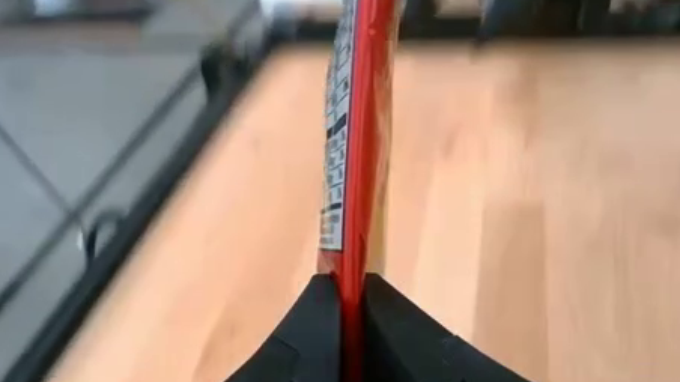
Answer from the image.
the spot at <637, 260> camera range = 370 mm
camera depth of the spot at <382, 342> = 75 mm
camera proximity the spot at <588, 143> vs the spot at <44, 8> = the spot at <588, 143>
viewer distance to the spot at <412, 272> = 384 mm
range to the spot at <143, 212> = 458 mm
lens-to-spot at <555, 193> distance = 433 mm
